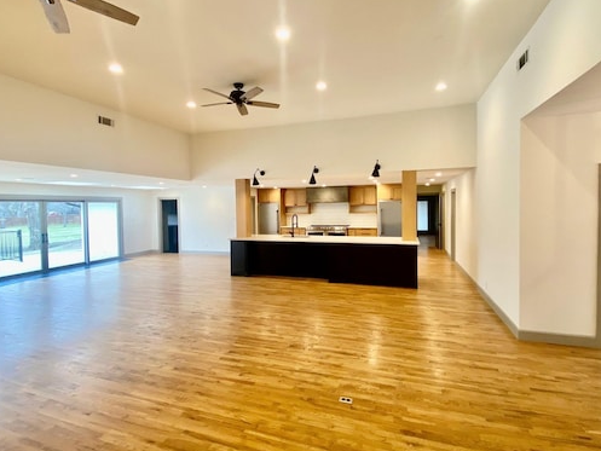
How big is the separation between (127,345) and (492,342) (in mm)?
4272

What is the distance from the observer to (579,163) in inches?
135

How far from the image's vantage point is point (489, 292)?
502cm

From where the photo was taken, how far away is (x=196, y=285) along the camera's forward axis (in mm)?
6710

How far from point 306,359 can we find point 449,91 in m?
4.64

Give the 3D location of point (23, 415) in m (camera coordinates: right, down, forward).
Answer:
(-2.20, 1.50, 2.51)

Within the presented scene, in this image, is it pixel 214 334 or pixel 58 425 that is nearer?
pixel 58 425

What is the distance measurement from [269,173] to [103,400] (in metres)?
5.50

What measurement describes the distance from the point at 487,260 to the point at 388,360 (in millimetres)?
2780

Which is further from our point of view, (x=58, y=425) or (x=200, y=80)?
(x=200, y=80)

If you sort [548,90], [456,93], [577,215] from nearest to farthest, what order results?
1. [548,90]
2. [577,215]
3. [456,93]

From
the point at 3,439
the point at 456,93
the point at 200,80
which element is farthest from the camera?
the point at 456,93

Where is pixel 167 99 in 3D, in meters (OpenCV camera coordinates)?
(-2.27, -2.15, 5.31)

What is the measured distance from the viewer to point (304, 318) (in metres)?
4.65

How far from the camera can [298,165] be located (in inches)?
279

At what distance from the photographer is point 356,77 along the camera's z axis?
4504 millimetres

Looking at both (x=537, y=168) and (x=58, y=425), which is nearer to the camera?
(x=58, y=425)

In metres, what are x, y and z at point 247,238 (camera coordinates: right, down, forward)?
(-1.29, 0.31, 7.62)

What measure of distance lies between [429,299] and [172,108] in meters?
5.74

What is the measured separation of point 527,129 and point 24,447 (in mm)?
5302

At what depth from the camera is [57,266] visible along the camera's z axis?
28.8 feet

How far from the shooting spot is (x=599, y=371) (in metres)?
3.09

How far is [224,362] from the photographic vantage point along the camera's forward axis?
11.0 ft
